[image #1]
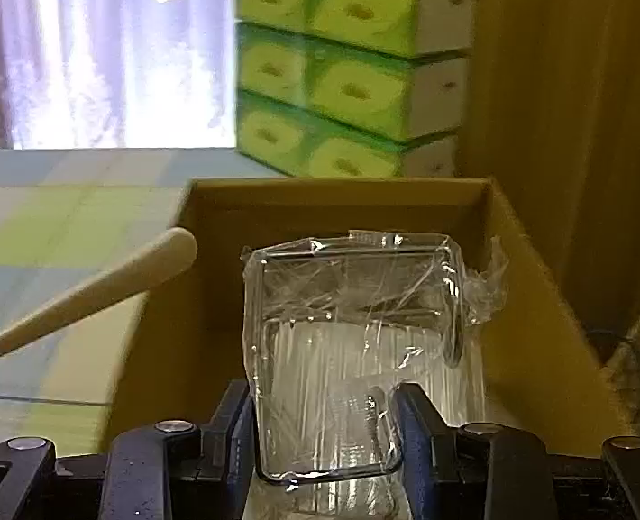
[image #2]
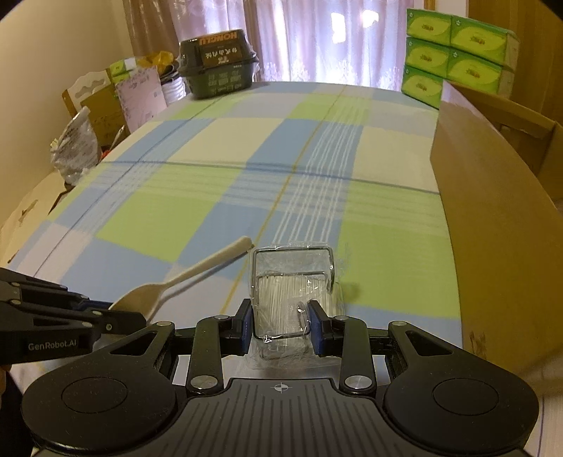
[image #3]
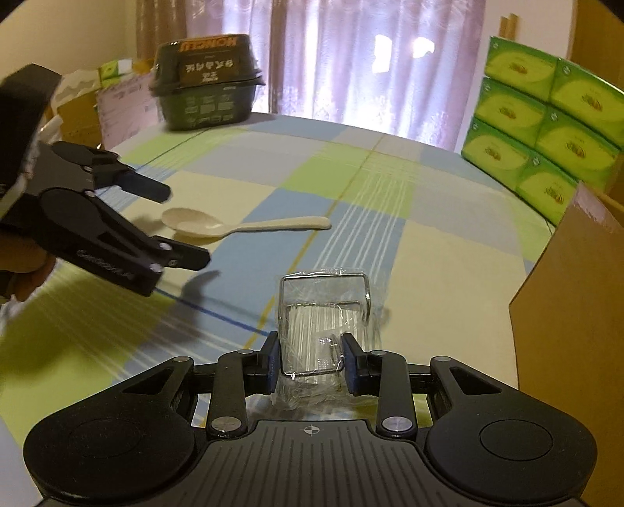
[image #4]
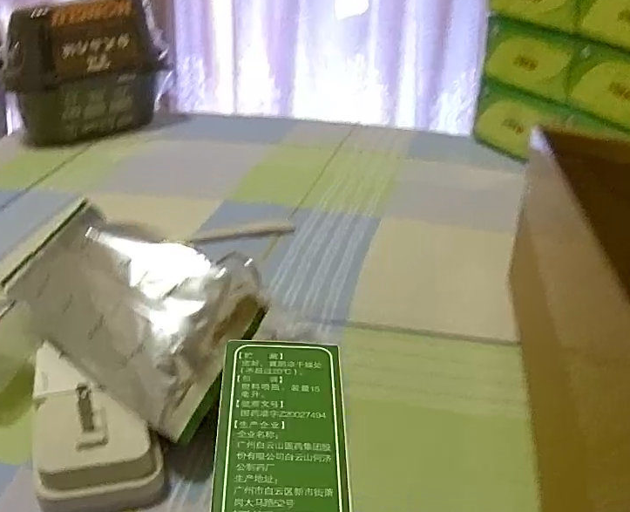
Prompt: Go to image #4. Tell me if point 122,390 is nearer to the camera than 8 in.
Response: No.

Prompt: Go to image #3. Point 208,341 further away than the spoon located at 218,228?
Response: No.

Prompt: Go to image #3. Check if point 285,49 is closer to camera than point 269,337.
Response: No.

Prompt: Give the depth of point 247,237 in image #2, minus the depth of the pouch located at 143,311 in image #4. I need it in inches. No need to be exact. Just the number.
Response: -3

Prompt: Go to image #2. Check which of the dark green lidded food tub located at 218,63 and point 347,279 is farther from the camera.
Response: dark green lidded food tub located at 218,63

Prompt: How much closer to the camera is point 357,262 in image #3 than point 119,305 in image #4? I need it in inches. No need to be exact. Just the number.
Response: 3

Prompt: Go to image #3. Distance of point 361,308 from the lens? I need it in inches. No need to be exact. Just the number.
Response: 6

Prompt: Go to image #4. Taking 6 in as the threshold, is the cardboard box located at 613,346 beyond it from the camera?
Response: Yes.

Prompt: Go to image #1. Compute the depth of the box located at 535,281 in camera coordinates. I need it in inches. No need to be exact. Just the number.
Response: 15

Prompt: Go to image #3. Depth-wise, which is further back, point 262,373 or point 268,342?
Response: point 268,342

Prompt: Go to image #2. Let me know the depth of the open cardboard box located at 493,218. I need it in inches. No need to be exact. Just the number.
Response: 6

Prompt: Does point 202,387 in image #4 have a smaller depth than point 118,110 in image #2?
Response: Yes.

